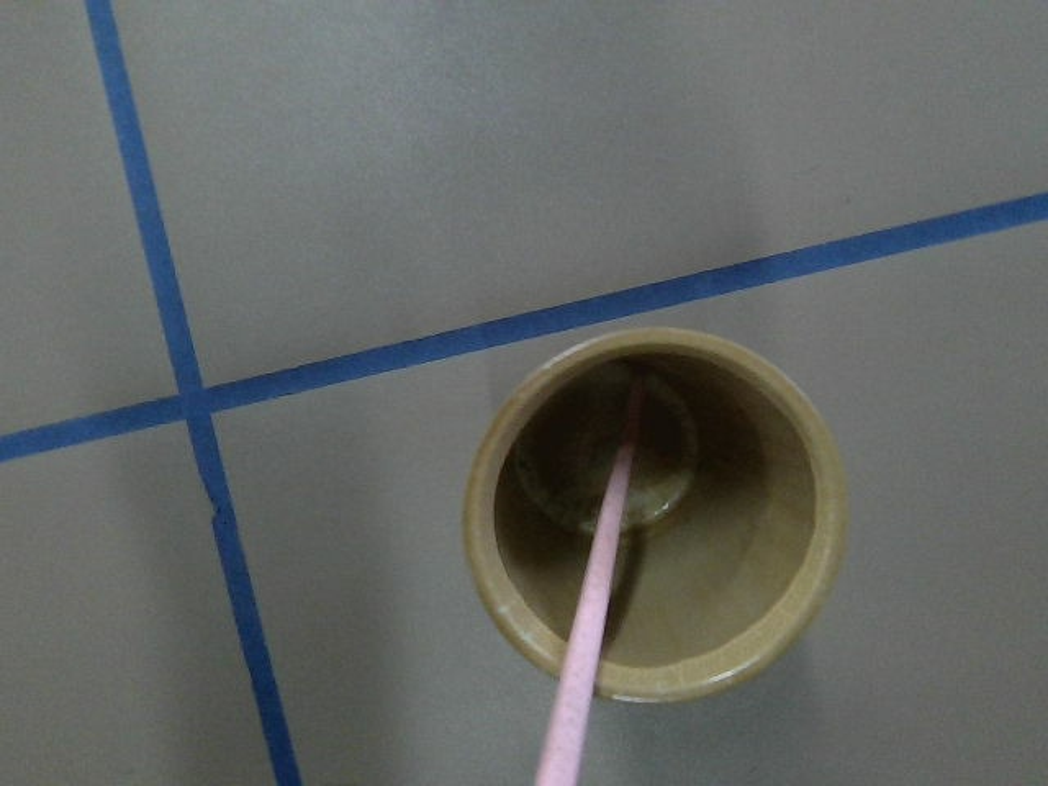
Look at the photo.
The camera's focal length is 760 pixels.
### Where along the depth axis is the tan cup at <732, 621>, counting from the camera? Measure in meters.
~0.177 m

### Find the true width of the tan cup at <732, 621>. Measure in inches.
~3.3 in

